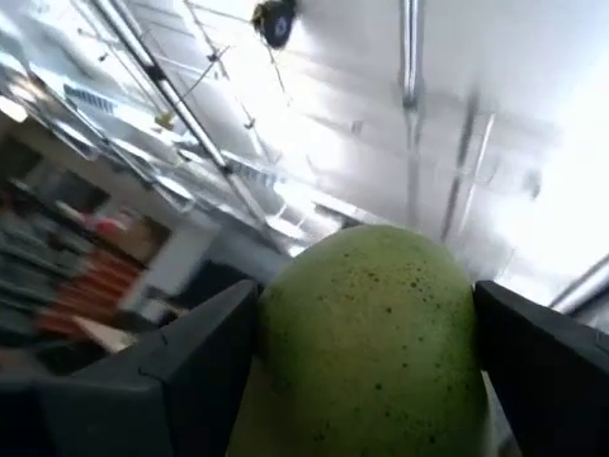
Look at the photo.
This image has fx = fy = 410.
The distance from the camera to the spot at [456, 319] is 9 centimetres.
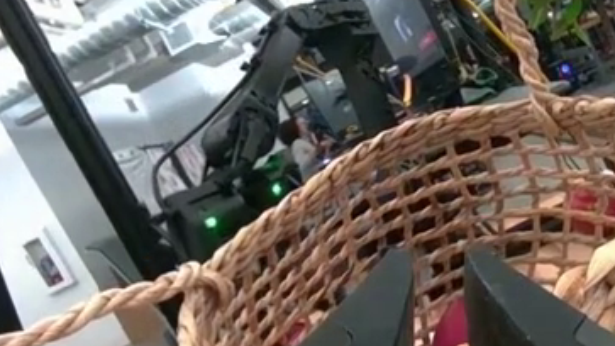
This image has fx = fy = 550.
The distance from the camera to the spot at [310, 211] is 38 centimetres.
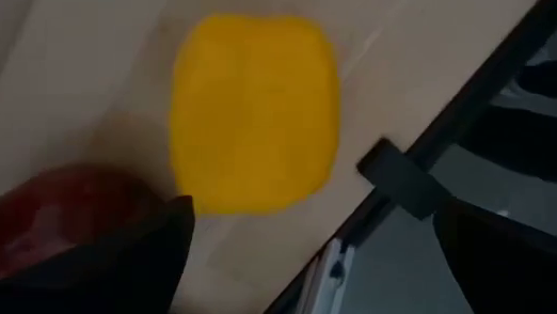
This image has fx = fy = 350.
The distance from the camera to the spot at [258, 20] is 13 centimetres.
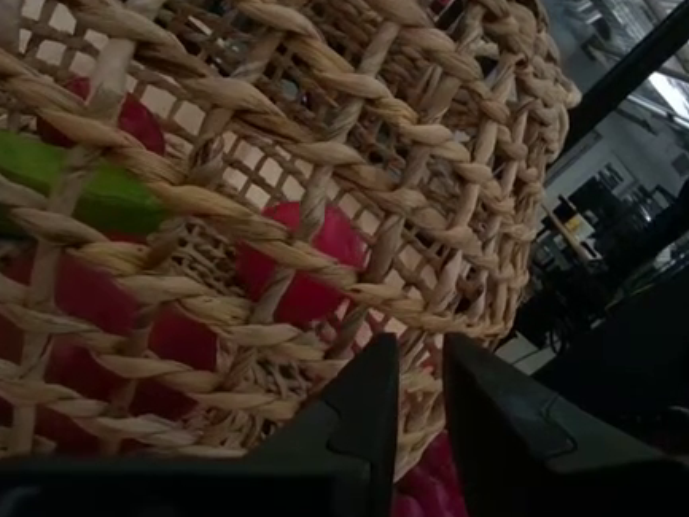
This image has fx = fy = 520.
The distance from the camera to the spot at [478, 474] is 8 centimetres.
